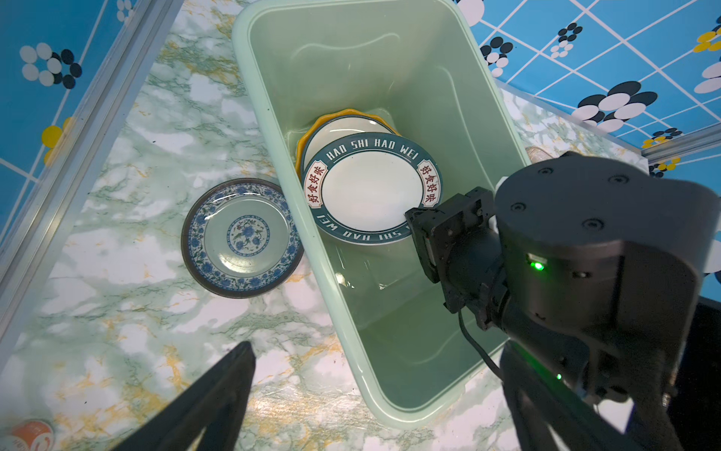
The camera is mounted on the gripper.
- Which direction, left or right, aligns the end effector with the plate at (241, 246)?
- Left
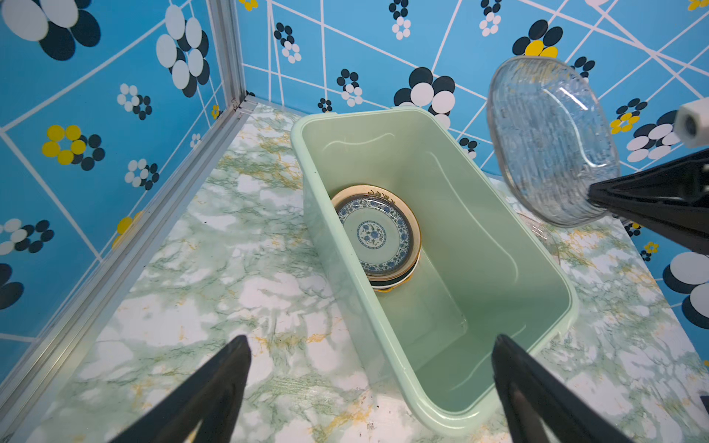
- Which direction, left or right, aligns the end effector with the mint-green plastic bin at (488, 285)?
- Right
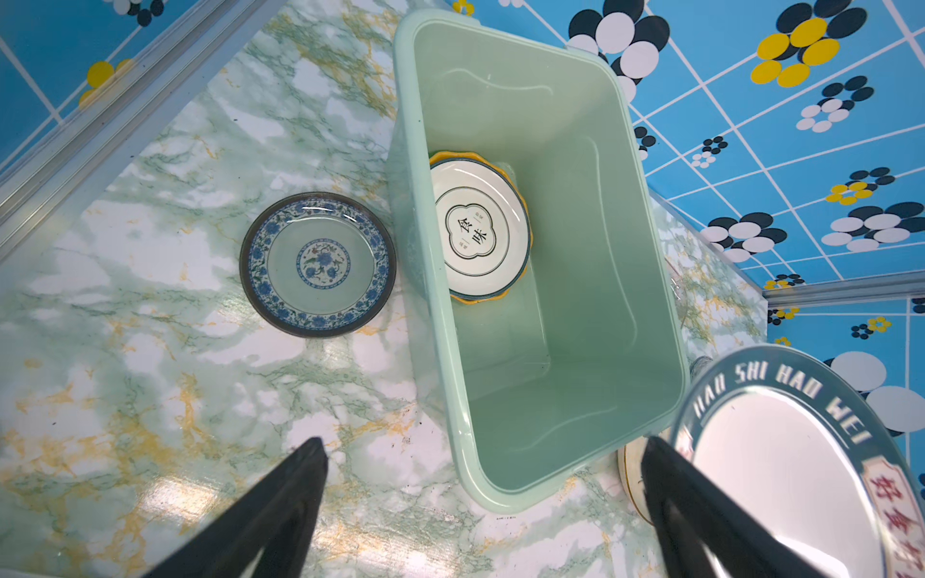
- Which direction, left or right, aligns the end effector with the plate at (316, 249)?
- Left
